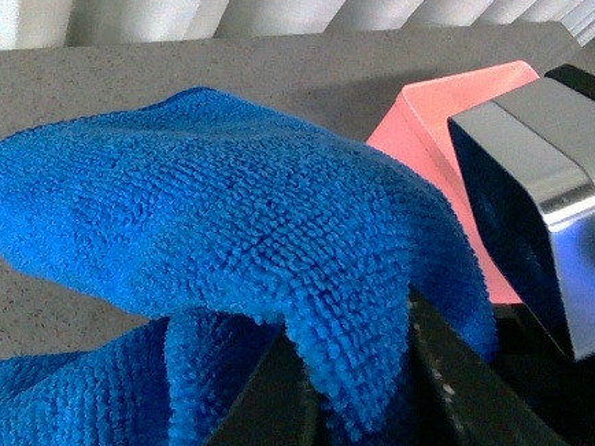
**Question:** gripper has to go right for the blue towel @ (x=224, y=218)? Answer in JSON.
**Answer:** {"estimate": false}

